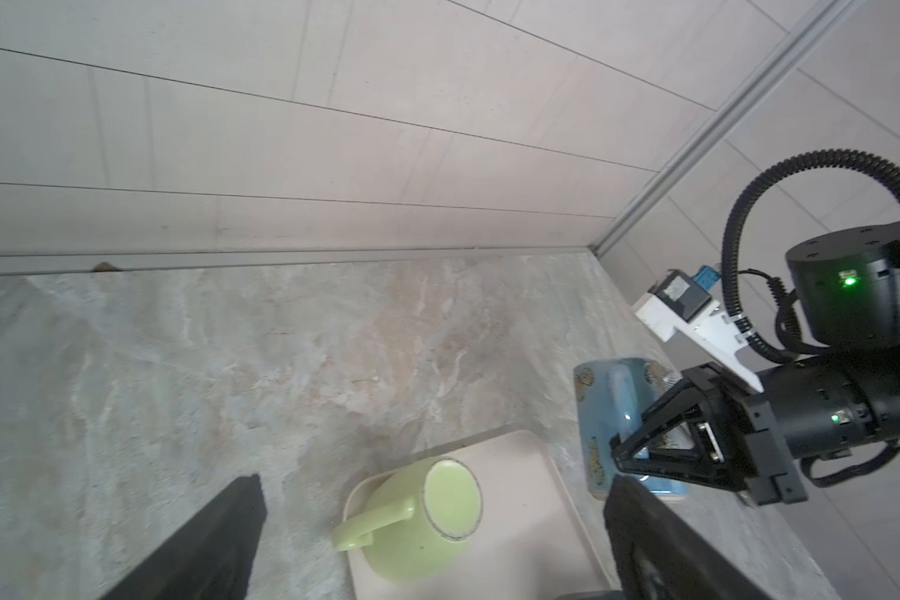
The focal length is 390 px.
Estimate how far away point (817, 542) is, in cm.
64.1
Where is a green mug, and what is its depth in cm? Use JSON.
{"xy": [412, 532], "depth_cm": 31.0}
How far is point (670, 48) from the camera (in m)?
0.559
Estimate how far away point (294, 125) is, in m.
0.428
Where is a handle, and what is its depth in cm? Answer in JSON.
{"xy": [353, 534], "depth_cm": 32.2}
